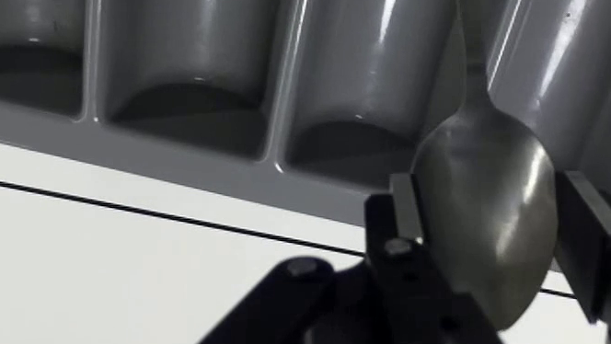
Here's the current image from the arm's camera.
1. Find the distance between the large silver spoon at <482, 166> and the camera.
162mm
2. how about the surface at <463, 157>, is it farther than 200mm from the camera
Reply YES or NO.
NO
3. distance from camera to the surface at <472, 236>?
157mm
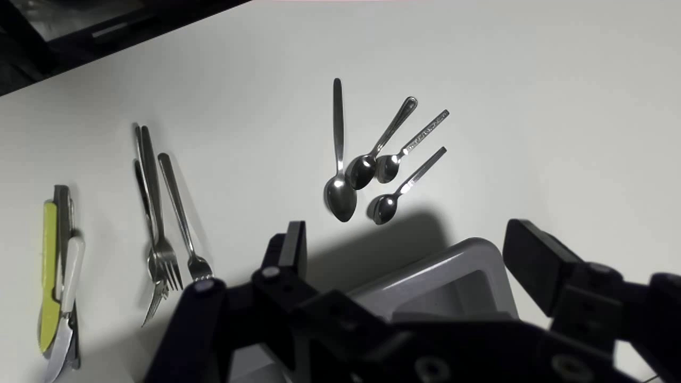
4. Find the distance between the large silver spoon at <341, 198> and the camera.
462mm
5. how about the surface at <639, 248>, is it farther than 800mm from the camera
Reply YES or NO.
NO
6. distance from camera to the surface at <652, 109>?
521mm
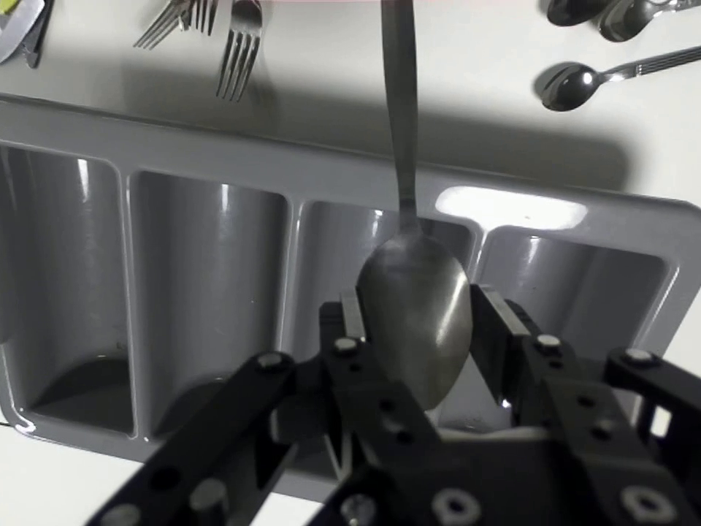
7. Find the distance between the grey cutlery holder at <191, 155> and the camera.
359mm
8. how about the surface at <579, 327>, is it farther than 700mm from the camera
Reply YES or NO.
NO
9. distance from camera to the surface at <458, 327>?
163mm
